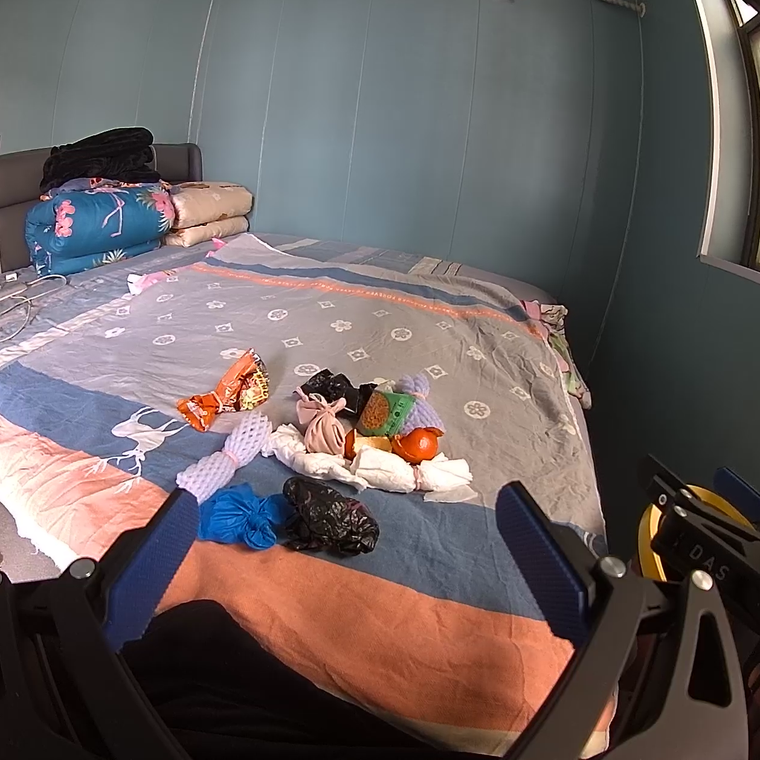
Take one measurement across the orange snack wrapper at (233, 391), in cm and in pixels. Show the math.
Physical span ≈ 13.0 cm
Endpoints: (190, 423), (265, 368)
Span in pixels = sqrt((265 - 190)^2 + (423 - 368)^2) = 93 px
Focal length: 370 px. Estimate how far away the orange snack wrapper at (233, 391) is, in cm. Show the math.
Depth = focal length * physical span / span in pixels = 370 * 13.0 / 93 = 51.7 cm
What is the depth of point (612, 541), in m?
0.832
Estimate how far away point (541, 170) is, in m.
1.362
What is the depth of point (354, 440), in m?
0.439
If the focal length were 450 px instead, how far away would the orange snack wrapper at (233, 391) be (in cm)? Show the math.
Depth = focal length * physical span / span in pixels = 450 * 13.0 / 93 = 62.9 cm
